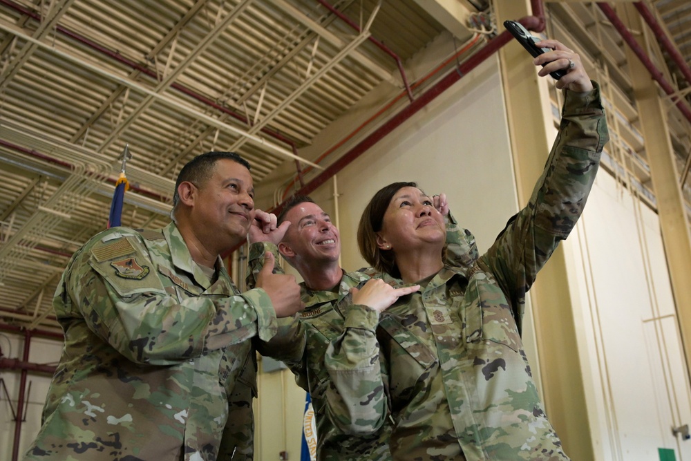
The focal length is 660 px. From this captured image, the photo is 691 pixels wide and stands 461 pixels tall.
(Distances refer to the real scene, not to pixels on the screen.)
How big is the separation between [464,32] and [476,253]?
4.43m

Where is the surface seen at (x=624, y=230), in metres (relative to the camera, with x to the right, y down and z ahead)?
(2.75, 0.00, 6.50)

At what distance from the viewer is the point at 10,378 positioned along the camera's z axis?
1127 cm

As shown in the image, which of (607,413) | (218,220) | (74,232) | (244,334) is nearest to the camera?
(244,334)

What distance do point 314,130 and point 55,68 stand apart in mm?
2883

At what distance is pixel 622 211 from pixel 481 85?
2050 mm

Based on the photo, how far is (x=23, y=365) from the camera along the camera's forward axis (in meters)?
11.2

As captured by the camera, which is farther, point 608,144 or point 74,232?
point 74,232

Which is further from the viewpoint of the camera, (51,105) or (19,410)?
(19,410)

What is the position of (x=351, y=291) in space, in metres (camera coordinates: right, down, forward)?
(0.02, 0.20, 2.21)

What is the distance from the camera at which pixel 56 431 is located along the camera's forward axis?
1759 millimetres

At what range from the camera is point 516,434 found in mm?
1708

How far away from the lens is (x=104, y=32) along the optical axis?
624 cm

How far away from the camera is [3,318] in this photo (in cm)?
1125

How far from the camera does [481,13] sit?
6.21 metres

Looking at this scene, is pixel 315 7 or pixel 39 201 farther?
pixel 39 201

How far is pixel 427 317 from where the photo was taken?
205 centimetres

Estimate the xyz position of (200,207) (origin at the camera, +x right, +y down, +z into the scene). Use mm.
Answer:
(-507, -82, 2297)

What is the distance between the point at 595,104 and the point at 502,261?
1.77 feet

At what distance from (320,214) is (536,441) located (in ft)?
4.86

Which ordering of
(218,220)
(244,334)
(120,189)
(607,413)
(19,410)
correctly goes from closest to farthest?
(244,334), (218,220), (607,413), (120,189), (19,410)

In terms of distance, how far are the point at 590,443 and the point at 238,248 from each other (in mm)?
5146

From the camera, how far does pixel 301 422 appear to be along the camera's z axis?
6.93m
